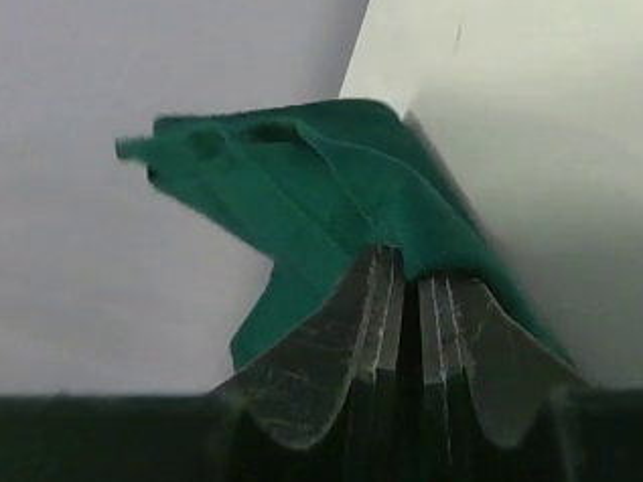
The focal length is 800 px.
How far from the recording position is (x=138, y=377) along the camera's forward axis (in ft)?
2.438

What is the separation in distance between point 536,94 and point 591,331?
0.098 metres

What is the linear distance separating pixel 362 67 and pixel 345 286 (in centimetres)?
43.6

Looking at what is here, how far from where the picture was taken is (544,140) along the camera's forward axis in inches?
10.75

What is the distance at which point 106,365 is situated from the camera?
73.2 cm

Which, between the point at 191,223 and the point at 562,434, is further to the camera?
the point at 191,223

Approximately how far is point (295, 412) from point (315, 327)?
0.028 m

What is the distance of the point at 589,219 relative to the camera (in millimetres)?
238

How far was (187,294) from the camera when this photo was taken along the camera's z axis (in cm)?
70.7

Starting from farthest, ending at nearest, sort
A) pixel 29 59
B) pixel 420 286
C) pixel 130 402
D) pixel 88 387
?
pixel 88 387 > pixel 29 59 > pixel 420 286 > pixel 130 402

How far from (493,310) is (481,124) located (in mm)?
235

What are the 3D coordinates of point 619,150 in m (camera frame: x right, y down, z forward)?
(0.088, -0.026, 0.228)

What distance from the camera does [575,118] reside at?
25.5 centimetres

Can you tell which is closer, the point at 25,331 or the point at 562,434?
the point at 562,434

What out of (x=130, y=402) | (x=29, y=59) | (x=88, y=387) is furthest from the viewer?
(x=88, y=387)

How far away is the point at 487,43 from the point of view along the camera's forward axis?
336mm

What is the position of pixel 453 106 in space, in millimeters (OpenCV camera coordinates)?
(61, -62, 363)

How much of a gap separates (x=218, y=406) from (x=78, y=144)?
0.616m

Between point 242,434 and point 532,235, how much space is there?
241mm

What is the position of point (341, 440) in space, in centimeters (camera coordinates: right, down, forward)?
(0.2, 1.7, 7.1)

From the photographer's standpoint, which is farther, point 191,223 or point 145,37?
point 191,223

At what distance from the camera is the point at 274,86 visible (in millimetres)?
623

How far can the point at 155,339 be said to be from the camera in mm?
726
